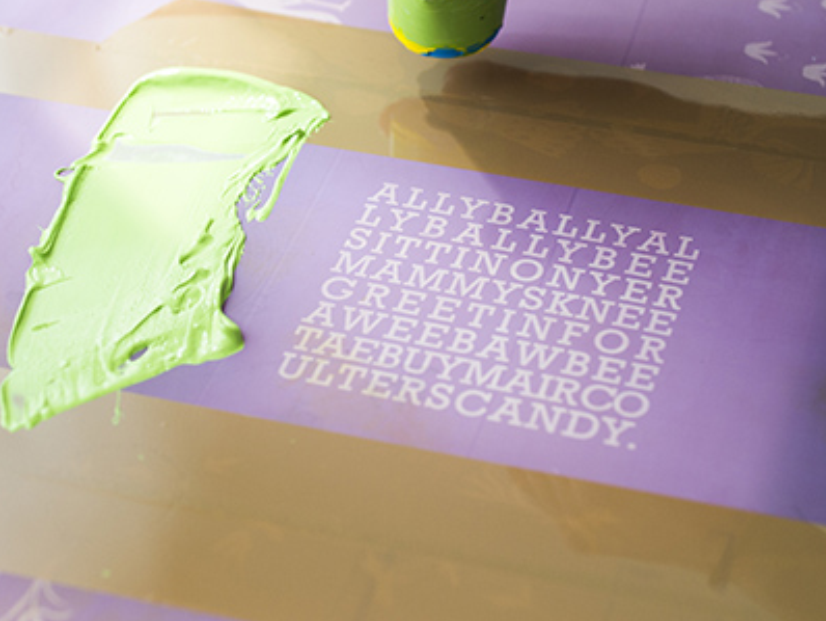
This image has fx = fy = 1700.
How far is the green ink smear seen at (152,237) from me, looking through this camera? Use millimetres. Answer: 633 mm
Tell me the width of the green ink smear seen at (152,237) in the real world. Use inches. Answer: 3.4 in
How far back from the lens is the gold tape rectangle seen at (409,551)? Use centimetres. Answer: 53.9 cm
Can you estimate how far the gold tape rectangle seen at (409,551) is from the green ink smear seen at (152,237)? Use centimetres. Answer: 16.9 cm
